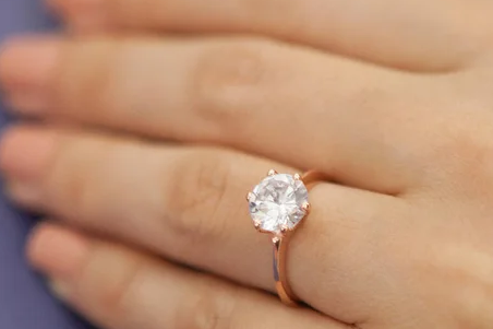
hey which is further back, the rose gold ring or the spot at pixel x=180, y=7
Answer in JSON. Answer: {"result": "spot at pixel x=180, y=7"}
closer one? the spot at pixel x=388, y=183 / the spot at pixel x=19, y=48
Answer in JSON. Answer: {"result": "spot at pixel x=388, y=183"}
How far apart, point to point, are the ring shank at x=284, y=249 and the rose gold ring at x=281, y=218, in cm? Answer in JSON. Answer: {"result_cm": 0.5}
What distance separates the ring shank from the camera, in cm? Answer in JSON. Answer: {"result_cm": 16.4}
